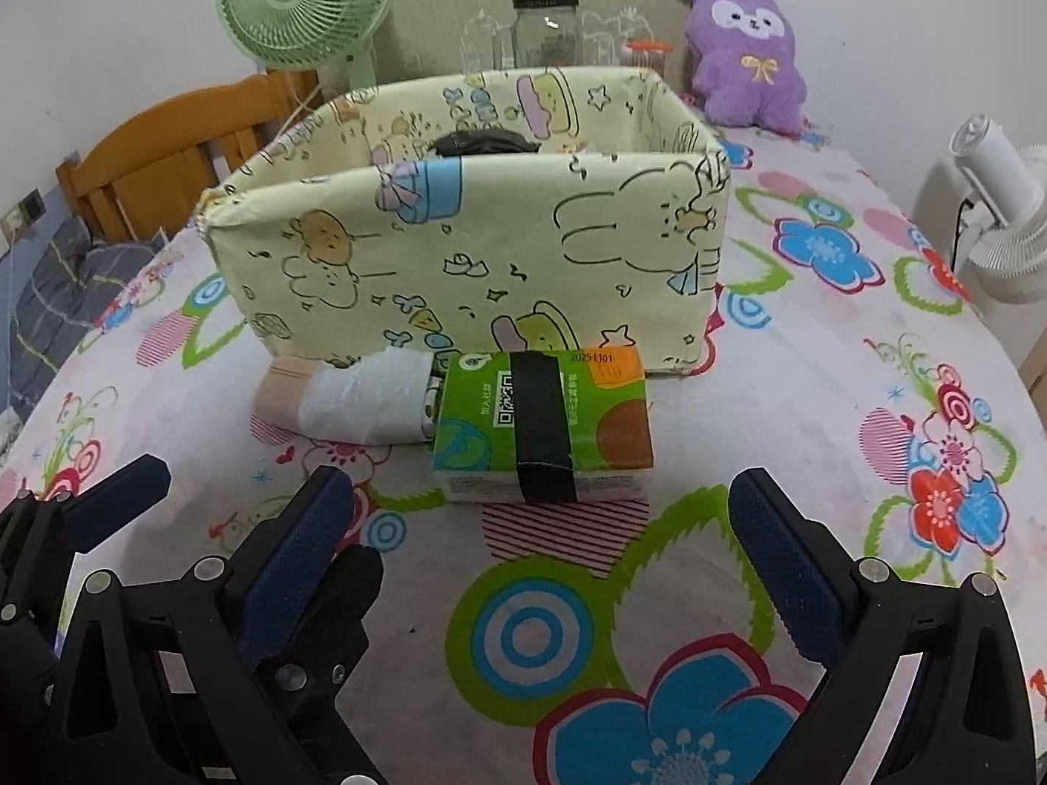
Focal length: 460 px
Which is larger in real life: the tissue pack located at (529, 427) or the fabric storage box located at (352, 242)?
the fabric storage box
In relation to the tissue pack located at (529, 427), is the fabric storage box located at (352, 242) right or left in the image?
left
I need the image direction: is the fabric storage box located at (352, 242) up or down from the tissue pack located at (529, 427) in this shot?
up
